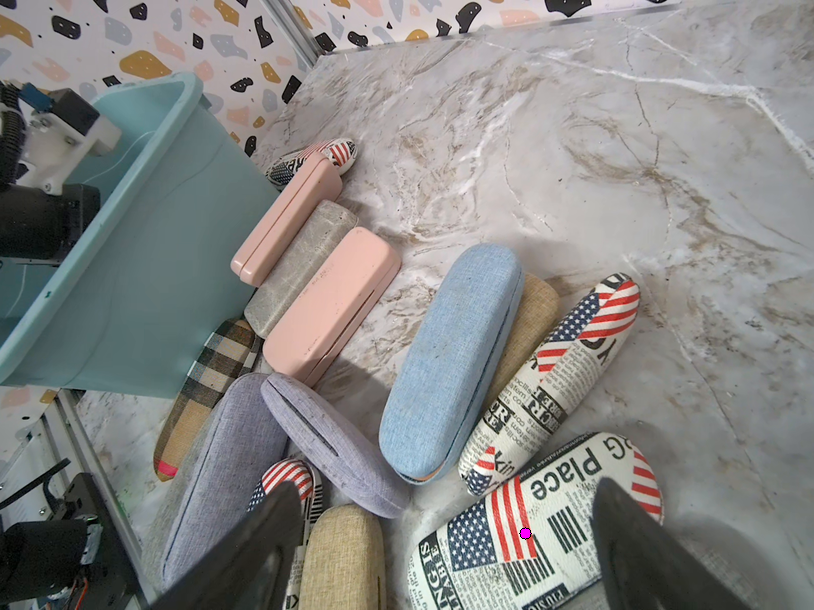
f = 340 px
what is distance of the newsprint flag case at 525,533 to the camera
About 194 mm.
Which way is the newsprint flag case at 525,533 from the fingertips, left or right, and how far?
Right by 44 mm.
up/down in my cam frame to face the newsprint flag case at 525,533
Down.
